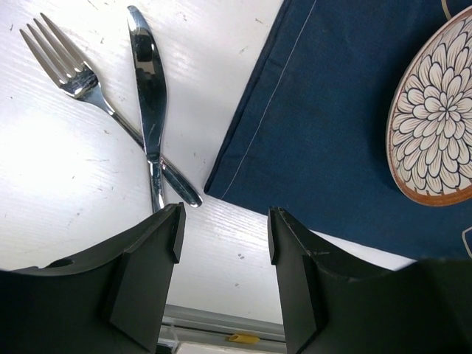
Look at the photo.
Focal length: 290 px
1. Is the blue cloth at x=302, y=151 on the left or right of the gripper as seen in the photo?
right
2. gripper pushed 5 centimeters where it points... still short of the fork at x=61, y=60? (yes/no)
yes
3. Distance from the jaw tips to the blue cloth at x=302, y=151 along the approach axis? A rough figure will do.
12 centimeters
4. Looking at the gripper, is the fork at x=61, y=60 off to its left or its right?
left
